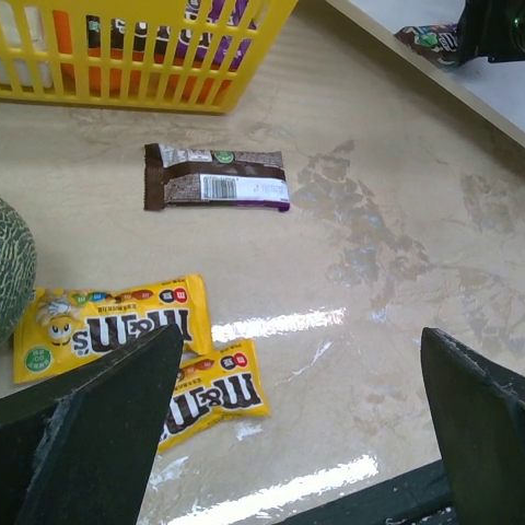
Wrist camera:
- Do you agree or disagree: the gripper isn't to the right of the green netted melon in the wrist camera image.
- disagree
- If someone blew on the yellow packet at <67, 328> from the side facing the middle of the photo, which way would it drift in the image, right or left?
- left
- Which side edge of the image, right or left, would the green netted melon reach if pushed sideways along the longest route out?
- right
